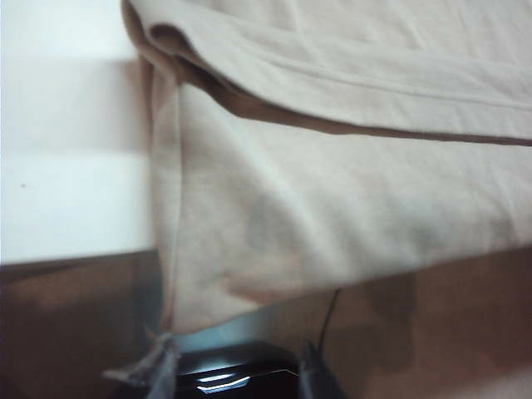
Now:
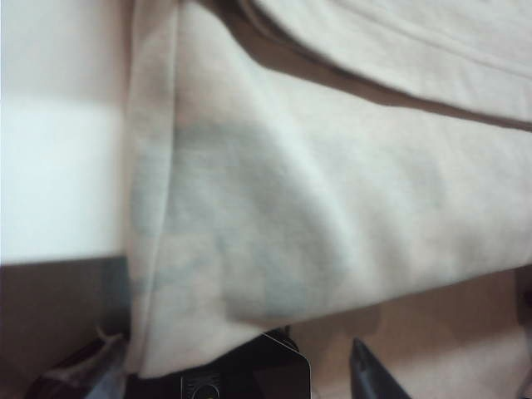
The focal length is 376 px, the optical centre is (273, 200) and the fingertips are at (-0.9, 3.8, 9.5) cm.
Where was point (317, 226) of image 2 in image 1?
[287, 220]
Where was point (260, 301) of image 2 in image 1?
[251, 276]
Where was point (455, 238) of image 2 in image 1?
[410, 230]
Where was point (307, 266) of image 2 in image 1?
[284, 250]
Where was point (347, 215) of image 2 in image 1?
[310, 213]
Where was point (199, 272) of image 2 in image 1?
[206, 254]
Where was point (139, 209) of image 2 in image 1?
[162, 214]
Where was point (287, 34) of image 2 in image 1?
[251, 94]
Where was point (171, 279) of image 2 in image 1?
[187, 259]
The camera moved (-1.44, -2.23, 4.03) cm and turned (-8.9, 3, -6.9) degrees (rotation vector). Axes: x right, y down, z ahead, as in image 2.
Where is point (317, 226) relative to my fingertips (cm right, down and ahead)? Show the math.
Same point in image 1: (287, 220)
Lens distortion: small
Without the rotation = (287, 220) rotated by (8.9, -3, 6.9) degrees = (268, 162)
Parallax in y = 162 - 226 = -64 px
Pixels from centre = 162 - 200 = -38 px
Depth = (focal length × move down - pixels from centre × move ahead) / parallax = (376 × (-2.23) - (-38) × 4.03) / (-64) = (-838.48 - (-153.14)) / (-64) = -685.34 / (-64) = 10.7 cm
Right of the camera = (x - centre x) × depth / focal length = (317 - 273) × 10.7 / 376 = 1.3 cm
Down from the camera = (y - centre y) × depth / focal length = (226 - 200) × 10.7 / 376 = 0.7 cm
From the fingertips = (right, down, depth) - fingertips = (1.3, 0.7, 10.7) - (-0.9, 3.8, 9.5) = (2.2, -3.1, 1.2) cm
Between the fingers? no
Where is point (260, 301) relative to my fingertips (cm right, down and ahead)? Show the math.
Same point in image 1: (251, 276)
Lens distortion: small
Without the rotation = (251, 276) rotated by (8.9, -3, 6.9) degrees = (226, 213)
Parallax in y = 213 - 301 = -88 px
Pixels from centre = 213 - 200 = 13 px
Depth = (focal length × move down - pixels from centre × move ahead) / parallax = (376 × (-2.23) - 13 × 4.03) / (-88) = (-838.48 - 52.39) / (-88) = -890.87 / (-88) = 10.1 cm
Right of the camera = (x - centre x) × depth / focal length = (260 - 273) × 10.1 / 376 = -0.3 cm
Down from the camera = (y - centre y) × depth / focal length = (301 - 200) × 10.1 / 376 = 2.7 cm
From the fingertips = (right, down, depth) - fingertips = (-0.3, 2.7, 10.1) - (-0.9, 3.8, 9.5) = (0.6, -1.1, 0.6) cm
Between the fingers? maybe
